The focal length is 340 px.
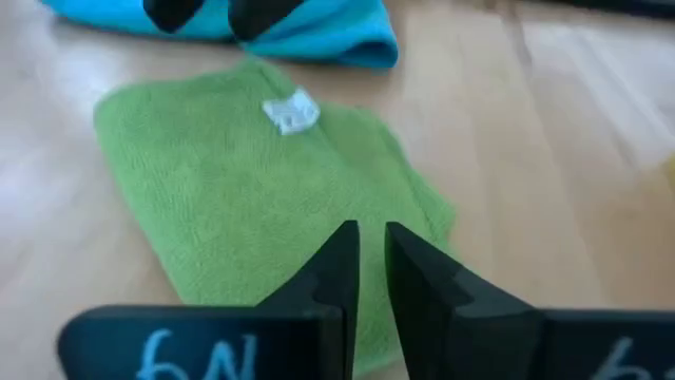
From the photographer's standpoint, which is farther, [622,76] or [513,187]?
[622,76]

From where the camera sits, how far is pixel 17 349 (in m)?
0.11

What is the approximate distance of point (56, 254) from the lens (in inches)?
5.31

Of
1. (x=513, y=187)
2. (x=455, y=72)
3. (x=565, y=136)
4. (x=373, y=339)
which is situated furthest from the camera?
(x=455, y=72)

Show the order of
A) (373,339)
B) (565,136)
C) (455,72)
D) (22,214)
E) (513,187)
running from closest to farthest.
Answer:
(373,339) → (22,214) → (513,187) → (565,136) → (455,72)

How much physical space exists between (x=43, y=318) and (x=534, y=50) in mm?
374

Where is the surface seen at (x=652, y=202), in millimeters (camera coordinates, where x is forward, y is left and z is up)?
(184, -170, -7)

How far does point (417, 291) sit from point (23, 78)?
268 millimetres

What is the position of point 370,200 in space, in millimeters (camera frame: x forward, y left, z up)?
(158, -14, -5)

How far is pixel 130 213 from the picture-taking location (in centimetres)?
14.9

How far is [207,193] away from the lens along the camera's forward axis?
148 mm

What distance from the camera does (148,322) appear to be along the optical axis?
0.04 m

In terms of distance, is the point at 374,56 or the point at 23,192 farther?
the point at 374,56

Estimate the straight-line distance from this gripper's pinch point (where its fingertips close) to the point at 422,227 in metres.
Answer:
0.05

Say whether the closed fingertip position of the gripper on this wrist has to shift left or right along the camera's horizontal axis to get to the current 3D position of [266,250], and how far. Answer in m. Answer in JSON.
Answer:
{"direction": "left", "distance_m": 0.039}

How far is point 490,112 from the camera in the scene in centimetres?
23.0

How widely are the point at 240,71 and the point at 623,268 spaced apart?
22.7 cm

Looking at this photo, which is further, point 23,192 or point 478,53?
point 478,53

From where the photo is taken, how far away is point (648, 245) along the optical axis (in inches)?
6.45

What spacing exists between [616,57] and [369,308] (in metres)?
0.34

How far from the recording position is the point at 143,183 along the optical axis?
0.487ft

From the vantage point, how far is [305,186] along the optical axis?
158mm

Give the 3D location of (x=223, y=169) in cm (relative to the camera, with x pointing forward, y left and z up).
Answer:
(15.7, 5.3, 0.9)

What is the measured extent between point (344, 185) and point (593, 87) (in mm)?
238

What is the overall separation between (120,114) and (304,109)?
0.09 meters

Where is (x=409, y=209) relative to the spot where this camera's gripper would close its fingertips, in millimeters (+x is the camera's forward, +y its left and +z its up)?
(50, -22, 9)

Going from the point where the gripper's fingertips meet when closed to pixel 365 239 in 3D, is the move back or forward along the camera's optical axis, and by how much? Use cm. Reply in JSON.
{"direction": "forward", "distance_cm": 3.4}
